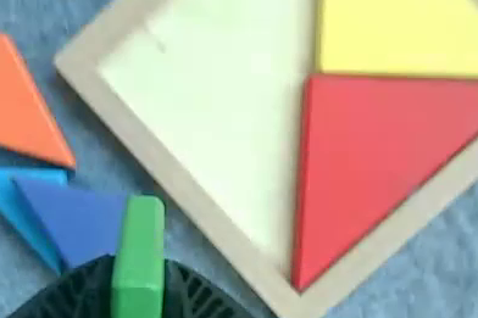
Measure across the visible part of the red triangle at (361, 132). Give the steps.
Real size: about 4.9 cm
Edges: (311, 76), (413, 190)
Size in pixels = sqrt((413 - 311)^2 + (190 - 76)^2) = 153 px
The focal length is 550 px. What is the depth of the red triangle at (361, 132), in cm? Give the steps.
Distance from the camera = focal length * real size / size in pixels = 550 * 4.9 / 153 = 17.6 cm
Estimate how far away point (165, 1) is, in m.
0.183
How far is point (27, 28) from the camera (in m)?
0.189
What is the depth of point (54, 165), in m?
0.189
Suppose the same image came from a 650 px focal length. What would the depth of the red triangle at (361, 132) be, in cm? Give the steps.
Distance from the camera = focal length * real size / size in pixels = 650 * 4.9 / 153 = 20.8 cm
